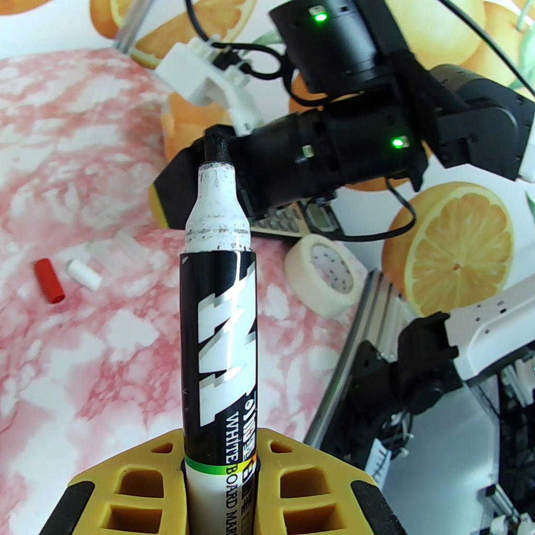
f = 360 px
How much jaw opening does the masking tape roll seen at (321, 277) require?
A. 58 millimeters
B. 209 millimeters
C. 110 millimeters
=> C
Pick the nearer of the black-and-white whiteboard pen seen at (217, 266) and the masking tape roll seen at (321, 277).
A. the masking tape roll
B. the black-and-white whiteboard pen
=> B
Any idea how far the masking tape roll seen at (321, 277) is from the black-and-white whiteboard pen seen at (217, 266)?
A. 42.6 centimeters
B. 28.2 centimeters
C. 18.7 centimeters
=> A
